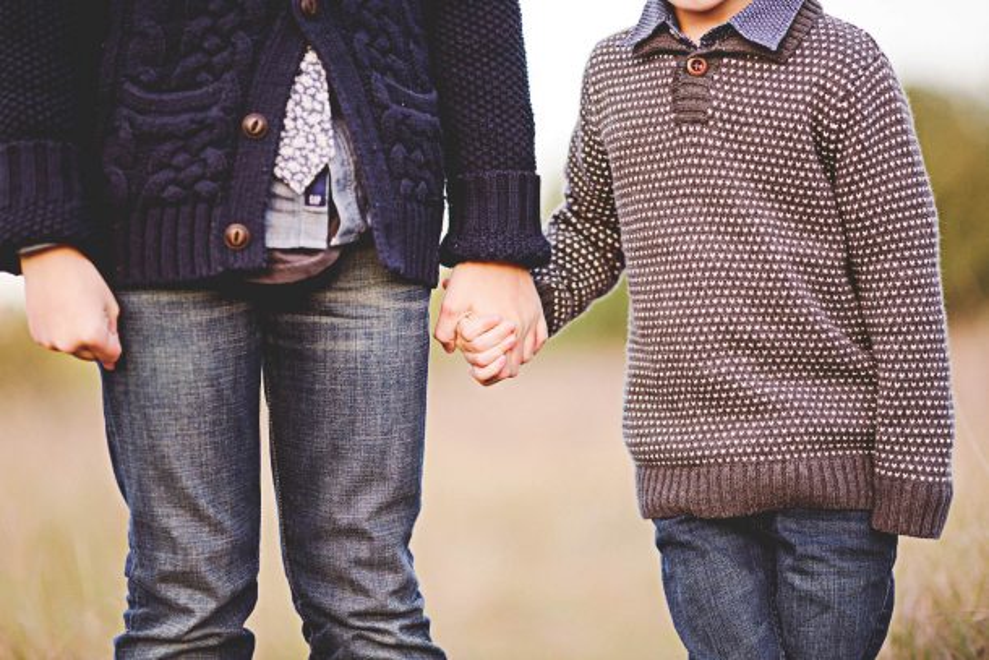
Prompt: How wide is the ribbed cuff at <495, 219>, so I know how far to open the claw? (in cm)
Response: 8.2

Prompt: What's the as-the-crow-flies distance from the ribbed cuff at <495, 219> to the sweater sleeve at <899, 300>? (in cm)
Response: 38.8

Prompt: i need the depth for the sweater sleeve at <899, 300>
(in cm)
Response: 191.0

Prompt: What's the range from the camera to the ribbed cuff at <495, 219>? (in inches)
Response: 73.3

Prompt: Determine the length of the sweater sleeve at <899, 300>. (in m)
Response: 0.448

